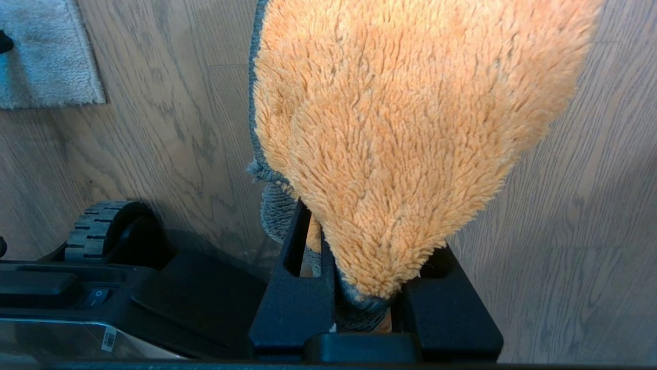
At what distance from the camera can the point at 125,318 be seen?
315 mm

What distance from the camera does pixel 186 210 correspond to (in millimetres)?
533

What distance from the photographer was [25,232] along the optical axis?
568 millimetres

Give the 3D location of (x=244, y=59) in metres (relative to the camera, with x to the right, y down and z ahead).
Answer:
(-0.106, -0.158, 0.420)

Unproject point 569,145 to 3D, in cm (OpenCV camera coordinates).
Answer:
(33.1, -5.2, 44.4)

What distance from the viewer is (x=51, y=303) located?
32.5 cm

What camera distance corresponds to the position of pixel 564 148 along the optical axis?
44.7 centimetres

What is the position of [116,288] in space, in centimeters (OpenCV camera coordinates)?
(-22.5, 11.1, 34.8)

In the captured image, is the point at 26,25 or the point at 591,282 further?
the point at 591,282

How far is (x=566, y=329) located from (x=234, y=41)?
74.1 cm

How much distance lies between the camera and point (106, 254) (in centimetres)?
42.3

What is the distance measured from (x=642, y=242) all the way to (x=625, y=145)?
0.184m

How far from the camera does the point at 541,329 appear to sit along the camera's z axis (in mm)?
605

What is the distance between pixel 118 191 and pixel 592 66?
687 millimetres

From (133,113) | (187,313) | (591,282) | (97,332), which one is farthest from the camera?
(591,282)

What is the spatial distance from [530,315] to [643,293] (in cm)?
18.2

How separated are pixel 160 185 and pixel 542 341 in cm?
74.1

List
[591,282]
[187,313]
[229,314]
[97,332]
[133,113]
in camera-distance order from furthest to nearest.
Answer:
[591,282]
[133,113]
[229,314]
[187,313]
[97,332]

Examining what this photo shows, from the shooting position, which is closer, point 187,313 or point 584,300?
point 187,313

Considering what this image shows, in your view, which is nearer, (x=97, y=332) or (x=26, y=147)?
(x=97, y=332)

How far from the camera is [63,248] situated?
0.454 meters

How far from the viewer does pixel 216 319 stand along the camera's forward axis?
38.0 centimetres

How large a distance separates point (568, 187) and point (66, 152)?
29.35 inches
